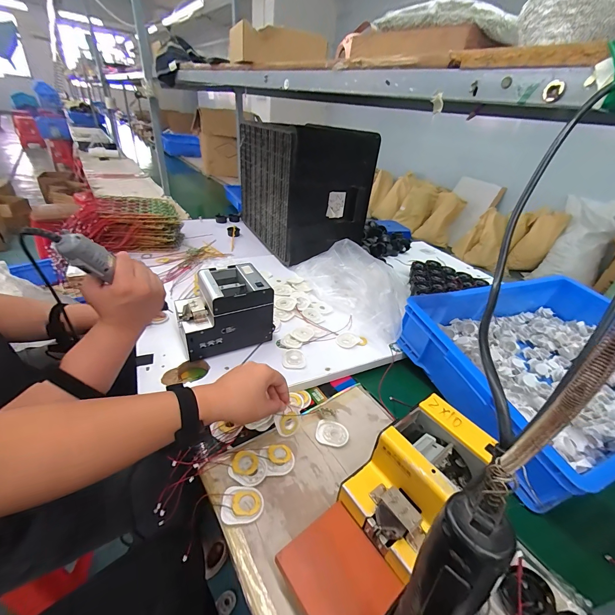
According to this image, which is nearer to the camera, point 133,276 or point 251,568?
point 251,568

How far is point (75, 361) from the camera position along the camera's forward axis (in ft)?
1.461

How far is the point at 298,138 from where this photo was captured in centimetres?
85.1

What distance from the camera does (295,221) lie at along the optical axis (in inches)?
36.43

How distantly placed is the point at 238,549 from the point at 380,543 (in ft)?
0.595

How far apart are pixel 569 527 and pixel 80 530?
925 mm

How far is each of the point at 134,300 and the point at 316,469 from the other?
1.292 ft

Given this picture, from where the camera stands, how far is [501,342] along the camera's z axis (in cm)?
72.8

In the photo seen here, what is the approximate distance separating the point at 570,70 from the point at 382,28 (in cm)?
39.2

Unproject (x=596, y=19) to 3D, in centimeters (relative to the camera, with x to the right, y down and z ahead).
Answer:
(27.0, -26.9, 28.0)

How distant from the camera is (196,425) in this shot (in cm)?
38.4

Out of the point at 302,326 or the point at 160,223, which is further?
the point at 160,223

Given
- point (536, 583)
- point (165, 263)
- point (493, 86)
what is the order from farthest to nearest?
1. point (165, 263)
2. point (536, 583)
3. point (493, 86)

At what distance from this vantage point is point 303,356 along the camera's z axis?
2.162 ft

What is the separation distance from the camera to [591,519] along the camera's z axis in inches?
23.42

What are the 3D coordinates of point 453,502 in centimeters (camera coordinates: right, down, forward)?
(8.7, 11.7, 17.9)

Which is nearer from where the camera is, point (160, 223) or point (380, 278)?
point (380, 278)

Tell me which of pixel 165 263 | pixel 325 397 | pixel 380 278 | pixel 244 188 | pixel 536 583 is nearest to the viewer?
pixel 536 583

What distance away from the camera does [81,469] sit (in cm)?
29.9

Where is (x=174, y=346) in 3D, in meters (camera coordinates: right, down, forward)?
(-0.288, 0.085, 0.649)

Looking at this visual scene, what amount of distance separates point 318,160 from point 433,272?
514mm

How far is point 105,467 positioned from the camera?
1.049ft

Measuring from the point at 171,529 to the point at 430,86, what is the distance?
2.739 ft
